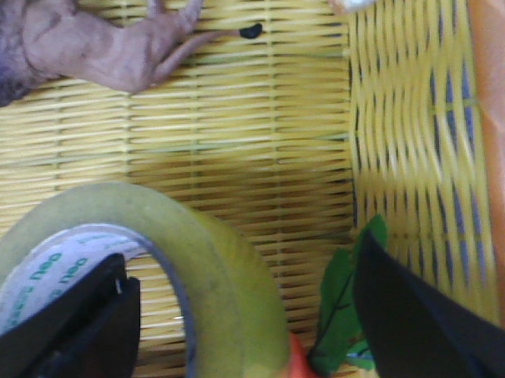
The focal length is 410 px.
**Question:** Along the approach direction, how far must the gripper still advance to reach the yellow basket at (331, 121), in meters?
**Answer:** 0.101 meters.

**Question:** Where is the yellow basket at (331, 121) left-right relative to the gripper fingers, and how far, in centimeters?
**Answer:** Right by 4.4 centimeters.

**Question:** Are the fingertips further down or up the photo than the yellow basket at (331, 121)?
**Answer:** Down.

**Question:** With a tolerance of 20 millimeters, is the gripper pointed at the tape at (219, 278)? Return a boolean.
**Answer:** True

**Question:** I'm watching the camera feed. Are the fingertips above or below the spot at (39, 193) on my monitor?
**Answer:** Below.

